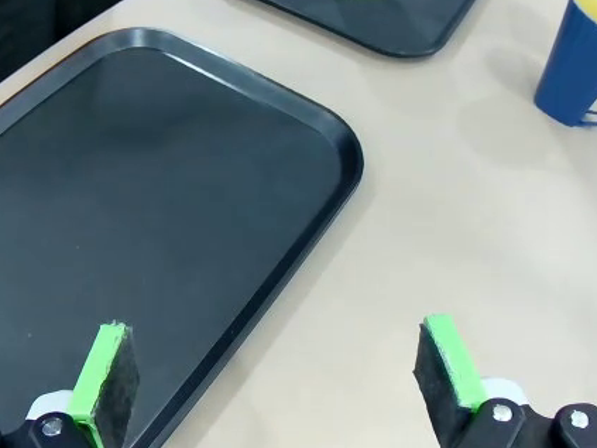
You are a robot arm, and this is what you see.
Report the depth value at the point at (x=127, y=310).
294 mm
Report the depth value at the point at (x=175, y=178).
351 mm
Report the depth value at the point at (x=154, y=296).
302 mm
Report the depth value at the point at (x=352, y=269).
336 mm
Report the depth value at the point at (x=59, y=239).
312 mm
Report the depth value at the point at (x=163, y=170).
354 mm
